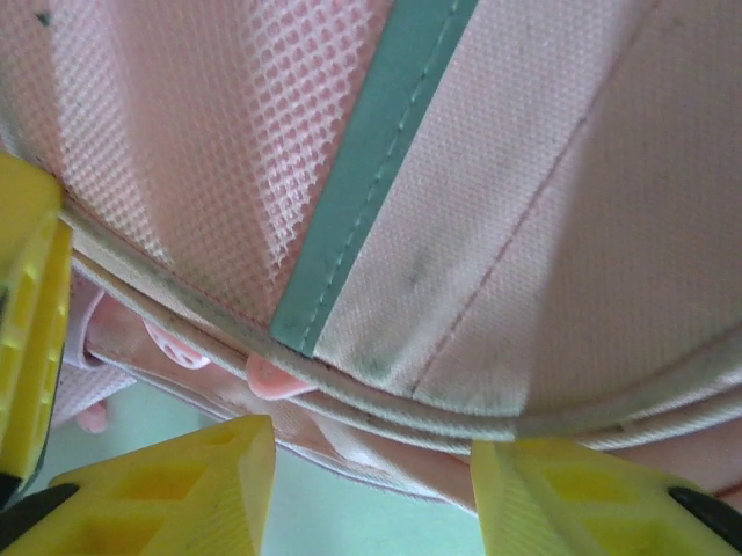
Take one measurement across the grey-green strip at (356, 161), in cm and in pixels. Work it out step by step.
Actual size ~ 1.0 cm
Opposite edges: (337, 152), (393, 178)
Size in pixels = sqrt((393 - 337)**2 + (178 - 152)**2) = 62 px
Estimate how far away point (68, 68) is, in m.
0.079
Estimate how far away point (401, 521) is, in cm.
18.4
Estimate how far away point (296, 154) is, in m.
0.077
